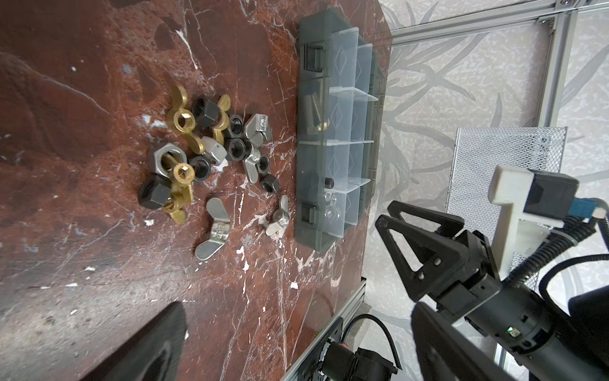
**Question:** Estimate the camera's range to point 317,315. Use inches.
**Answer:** approximately 18.6 inches

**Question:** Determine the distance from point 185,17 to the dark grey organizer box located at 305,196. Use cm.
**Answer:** approximately 22.5 centimeters

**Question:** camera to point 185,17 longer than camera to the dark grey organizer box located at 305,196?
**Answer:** no

